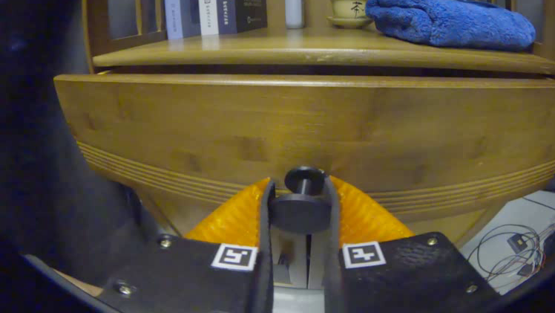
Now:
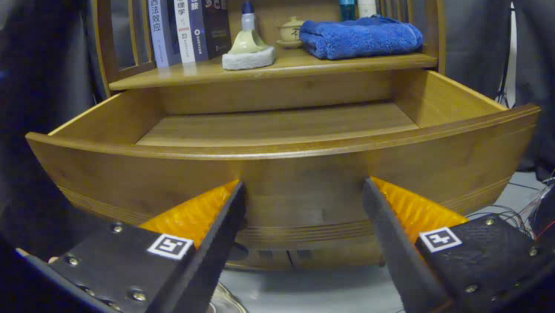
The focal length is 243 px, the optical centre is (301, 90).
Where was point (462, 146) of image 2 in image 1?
moved
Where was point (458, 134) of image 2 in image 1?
moved
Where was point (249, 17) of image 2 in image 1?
out of view
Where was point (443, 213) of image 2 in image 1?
on the gripper
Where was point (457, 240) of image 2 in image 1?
on the gripper
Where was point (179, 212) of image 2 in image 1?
on the gripper
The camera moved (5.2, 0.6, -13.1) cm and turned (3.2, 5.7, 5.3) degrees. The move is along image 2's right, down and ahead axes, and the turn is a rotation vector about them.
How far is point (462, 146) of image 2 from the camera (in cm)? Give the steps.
Same point in image 1: it moved, so can't triangulate
Depth ≈ 13.8 cm
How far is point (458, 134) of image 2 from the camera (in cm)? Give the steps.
Same point in image 1: it moved, so can't triangulate
Depth ≈ 13.5 cm
